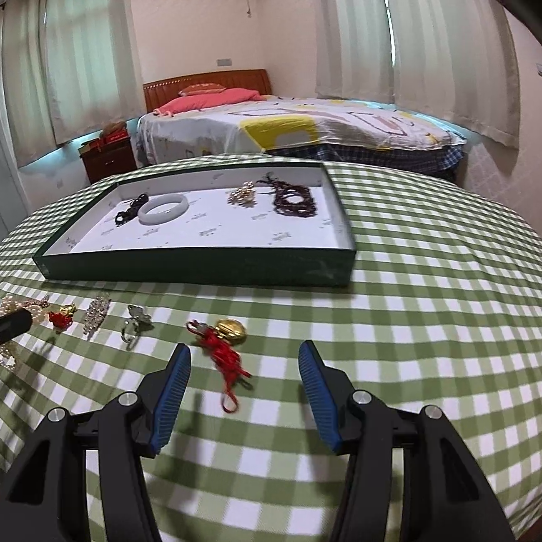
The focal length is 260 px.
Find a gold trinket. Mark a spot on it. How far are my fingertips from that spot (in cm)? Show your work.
Where the fingertips would meet: at (244, 357), depth ≈ 12.9 cm
Gold trinket: at (229, 330), depth ≈ 16.0 cm
Ahead = object depth - fingertip depth = 16.0 - 12.9 = 3.1 cm
Right of the fingertips ≈ -0.9 cm
Down from the fingertips ≈ -0.9 cm
Straight-line distance = √(ahead² + right² + down²) = √(3.1² + (-0.9)² + (-0.9)²) = 3.4 cm
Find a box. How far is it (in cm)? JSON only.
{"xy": [229, 260], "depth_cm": 18.3}
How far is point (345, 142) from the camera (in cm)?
63.3
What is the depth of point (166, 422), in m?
0.076
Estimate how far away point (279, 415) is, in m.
0.122
